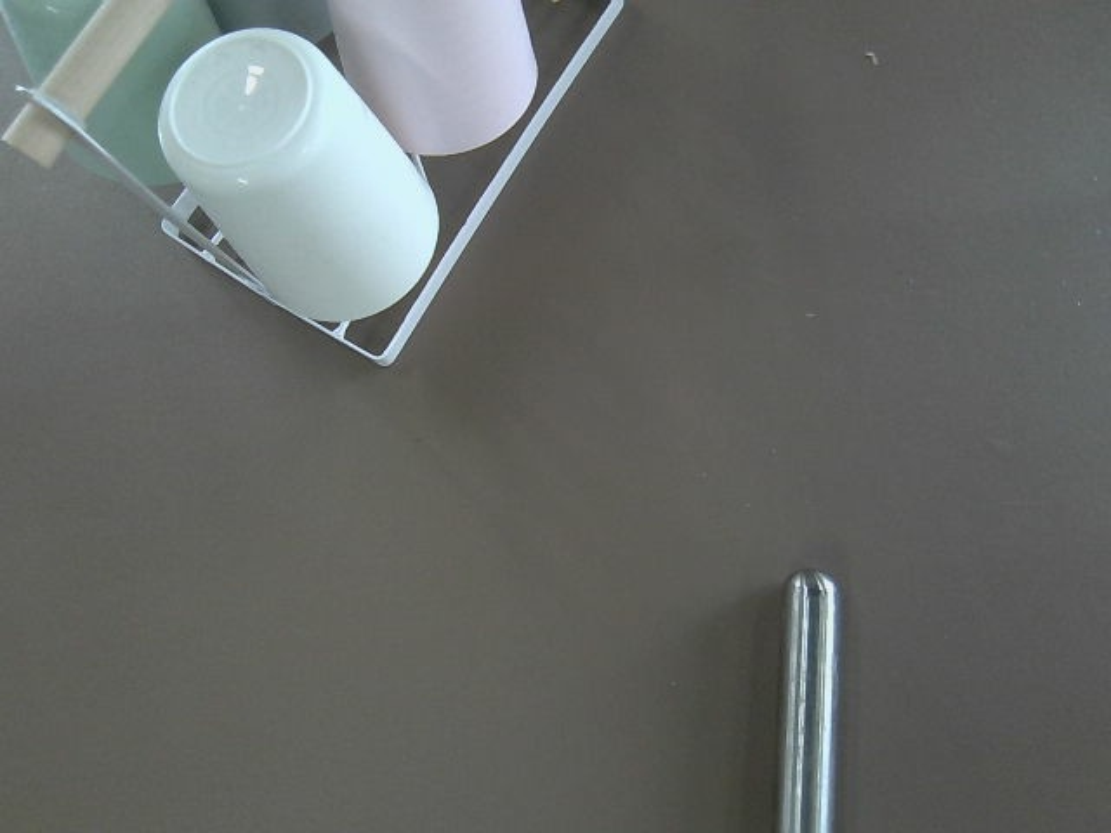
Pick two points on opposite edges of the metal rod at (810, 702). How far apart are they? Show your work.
Physical size ≈ 2.1 cm
Edge pixels: (783, 701), (835, 703)
Size in the image = √((835 − 783)² + (703 − 701)²) = 52 px
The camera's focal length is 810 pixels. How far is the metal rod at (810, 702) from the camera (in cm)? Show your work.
Depth = focal length × physical size / size in the image = 810 × 2.1 / 52 = 32.7 cm
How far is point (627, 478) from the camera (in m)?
0.376
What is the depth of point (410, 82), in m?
0.281
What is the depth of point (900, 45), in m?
0.404
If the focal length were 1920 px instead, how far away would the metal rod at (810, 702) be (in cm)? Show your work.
Depth = focal length × physical size / size in the image = 1920 × 2.1 / 52 = 77.5 cm
